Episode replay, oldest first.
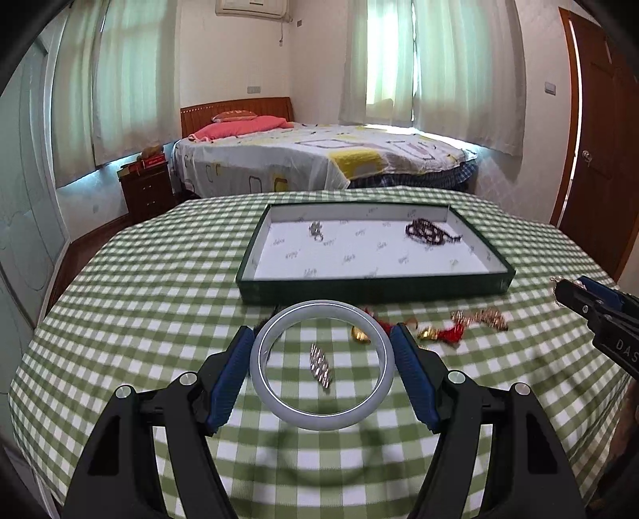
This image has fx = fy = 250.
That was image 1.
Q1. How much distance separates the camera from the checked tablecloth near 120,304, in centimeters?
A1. Approximately 24.4 centimetres.

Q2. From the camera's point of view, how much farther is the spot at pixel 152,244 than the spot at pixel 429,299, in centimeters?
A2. The gap is 11.7 centimetres.

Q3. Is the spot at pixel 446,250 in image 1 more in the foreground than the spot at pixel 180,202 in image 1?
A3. Yes

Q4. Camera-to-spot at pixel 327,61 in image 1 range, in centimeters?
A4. Depth: 189.4 centimetres.

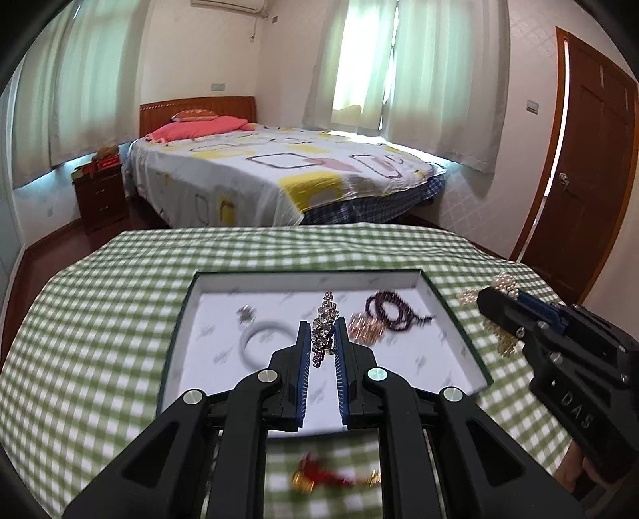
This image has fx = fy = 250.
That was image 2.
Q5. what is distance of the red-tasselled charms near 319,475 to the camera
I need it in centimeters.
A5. It's roughly 14.7 centimetres from the lens.

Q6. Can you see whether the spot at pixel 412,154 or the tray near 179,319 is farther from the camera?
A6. The spot at pixel 412,154, by depth.

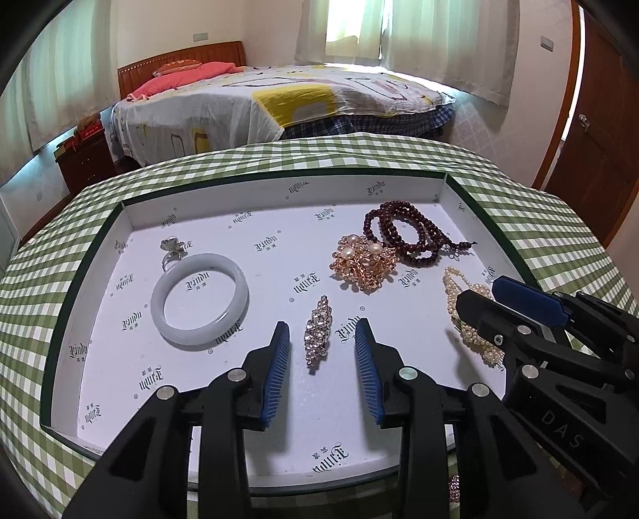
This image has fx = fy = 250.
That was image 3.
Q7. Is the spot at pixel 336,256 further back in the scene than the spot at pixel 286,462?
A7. Yes

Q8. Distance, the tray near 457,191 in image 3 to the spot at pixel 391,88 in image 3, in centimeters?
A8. ~96.5 centimetres

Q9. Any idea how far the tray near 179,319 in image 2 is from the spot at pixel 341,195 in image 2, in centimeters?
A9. 57.5 centimetres

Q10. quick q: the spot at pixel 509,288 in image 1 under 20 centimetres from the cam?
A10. No

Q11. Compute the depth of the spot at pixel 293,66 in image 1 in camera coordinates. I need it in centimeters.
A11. I'd say 221.1 centimetres.

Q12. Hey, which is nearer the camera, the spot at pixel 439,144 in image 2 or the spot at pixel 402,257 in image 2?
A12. The spot at pixel 402,257 in image 2 is nearer the lens.

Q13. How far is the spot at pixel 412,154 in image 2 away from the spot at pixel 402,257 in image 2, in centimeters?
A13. Close to 146.3 centimetres.

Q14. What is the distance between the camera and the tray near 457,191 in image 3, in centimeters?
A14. That's 20.5 centimetres.

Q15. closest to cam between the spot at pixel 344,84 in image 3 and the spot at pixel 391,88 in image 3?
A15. I'd say the spot at pixel 344,84 in image 3.

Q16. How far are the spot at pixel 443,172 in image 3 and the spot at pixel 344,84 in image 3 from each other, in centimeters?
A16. Estimated: 66.4 centimetres.

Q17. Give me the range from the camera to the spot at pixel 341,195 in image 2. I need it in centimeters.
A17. 69.6 centimetres or so.

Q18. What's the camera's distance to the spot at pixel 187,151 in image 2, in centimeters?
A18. Somewhere near 92.6 centimetres.

